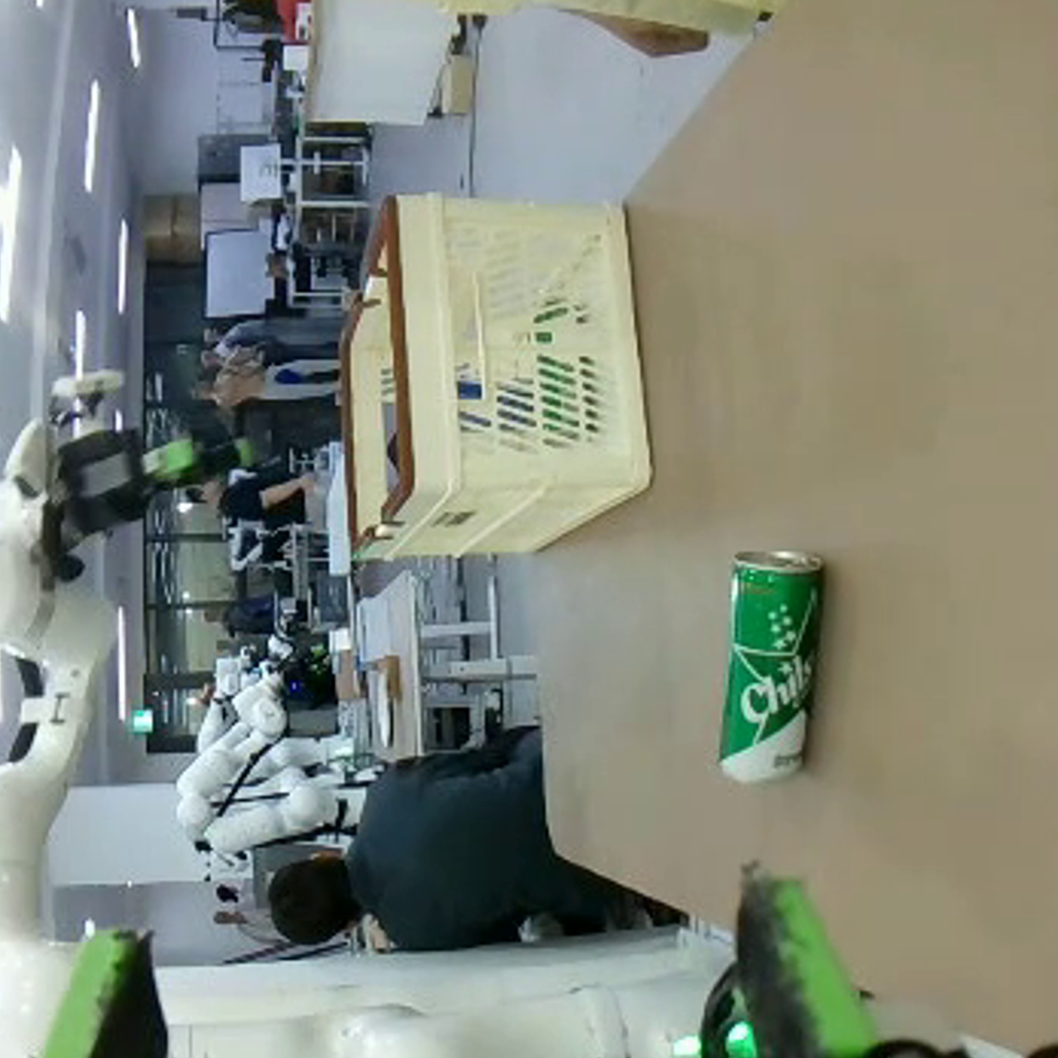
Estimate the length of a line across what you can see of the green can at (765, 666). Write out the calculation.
True span ≈ 4.9 cm
Edges: (729, 664), (811, 670)
Apparent span = √((811 - 729)² + (670 - 664)²) = 82 px
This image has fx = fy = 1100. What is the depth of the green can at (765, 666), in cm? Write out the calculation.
Depth = focal length × true span / apparent span = 1100 × 4.9 / 82 = 65.7 cm
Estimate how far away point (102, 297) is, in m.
5.043
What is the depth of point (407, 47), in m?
4.654
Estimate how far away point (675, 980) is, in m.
1.037
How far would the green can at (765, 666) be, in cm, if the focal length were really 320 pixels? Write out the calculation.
Depth = focal length × true span / apparent span = 320 × 4.9 / 82 = 19.1 cm
